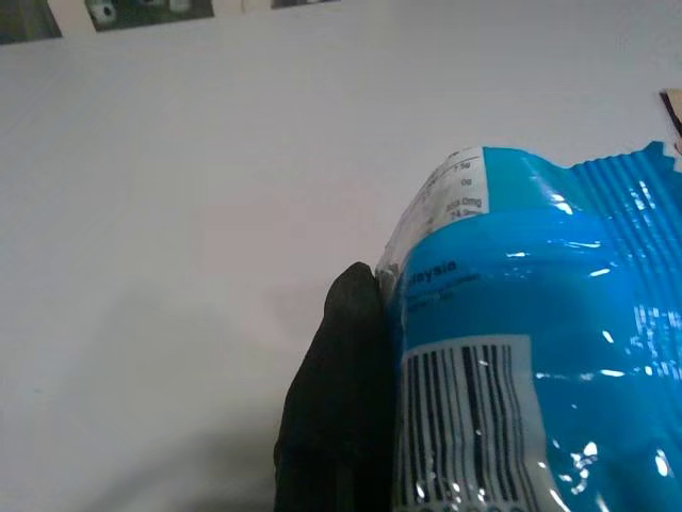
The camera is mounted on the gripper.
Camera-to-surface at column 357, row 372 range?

6.4 cm

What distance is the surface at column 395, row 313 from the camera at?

7.1 cm

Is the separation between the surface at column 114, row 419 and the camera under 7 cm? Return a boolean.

false

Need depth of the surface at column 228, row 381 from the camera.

14.7 cm

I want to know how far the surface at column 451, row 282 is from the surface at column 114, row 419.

12.7 cm

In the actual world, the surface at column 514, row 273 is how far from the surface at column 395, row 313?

1.9 cm

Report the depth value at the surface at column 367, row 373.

6.4 cm

